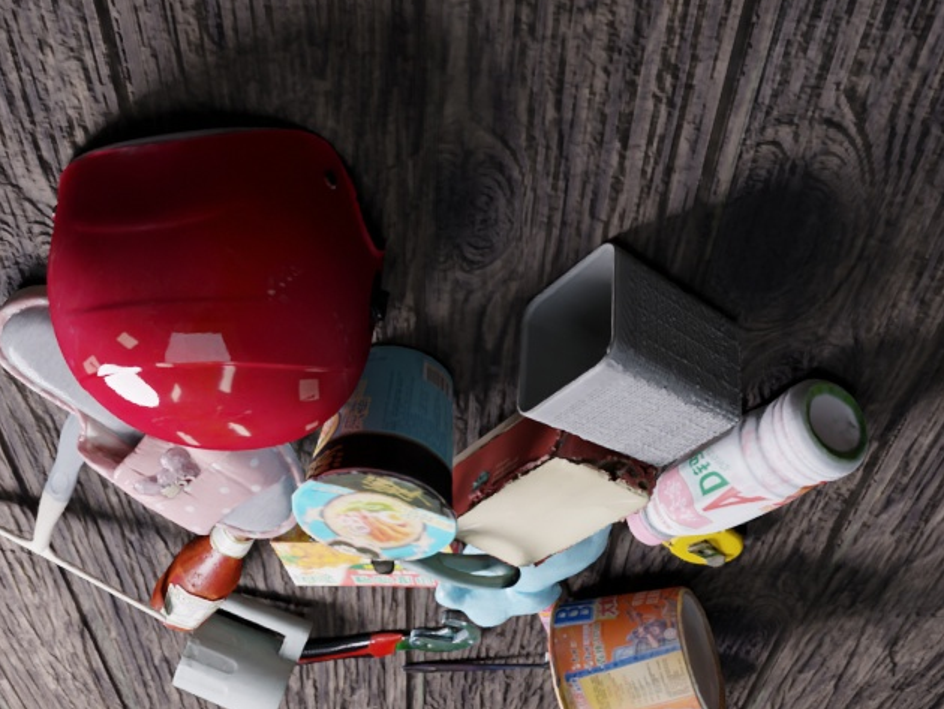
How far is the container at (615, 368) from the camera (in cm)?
85.6
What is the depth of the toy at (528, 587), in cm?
111.9
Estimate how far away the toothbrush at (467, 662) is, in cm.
134.6
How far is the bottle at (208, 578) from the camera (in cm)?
118.4
